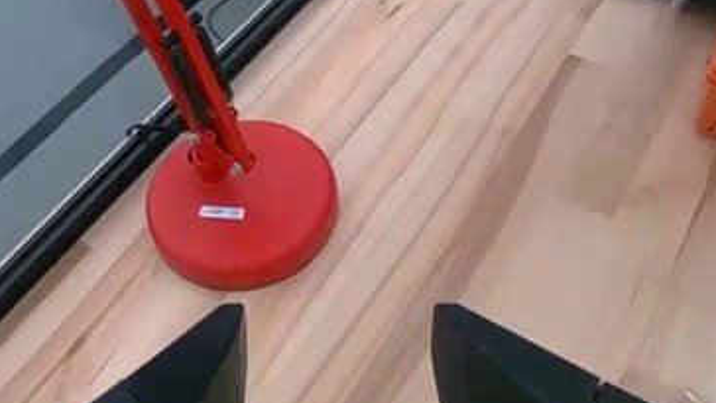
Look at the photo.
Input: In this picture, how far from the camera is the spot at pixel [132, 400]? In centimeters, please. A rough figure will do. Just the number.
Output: 7
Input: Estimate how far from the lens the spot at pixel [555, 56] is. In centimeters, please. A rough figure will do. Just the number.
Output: 59
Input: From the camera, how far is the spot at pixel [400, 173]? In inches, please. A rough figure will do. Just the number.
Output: 20
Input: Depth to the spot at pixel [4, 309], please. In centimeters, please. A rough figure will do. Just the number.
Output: 44
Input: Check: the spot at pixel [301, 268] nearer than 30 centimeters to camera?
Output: nope
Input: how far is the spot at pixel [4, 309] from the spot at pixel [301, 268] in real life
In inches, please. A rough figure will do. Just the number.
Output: 9
